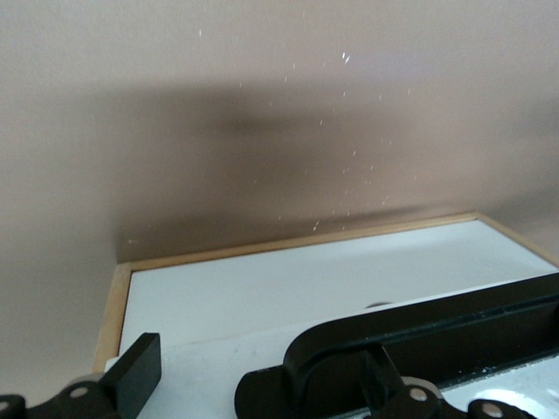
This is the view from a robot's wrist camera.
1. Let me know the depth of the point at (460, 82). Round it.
approx. 0.27 m
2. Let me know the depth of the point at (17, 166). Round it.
approx. 0.21 m
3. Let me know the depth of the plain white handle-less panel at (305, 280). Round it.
approx. 0.27 m
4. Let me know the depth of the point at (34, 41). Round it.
approx. 0.18 m
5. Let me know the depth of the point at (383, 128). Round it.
approx. 0.27 m
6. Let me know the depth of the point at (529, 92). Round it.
approx. 0.30 m
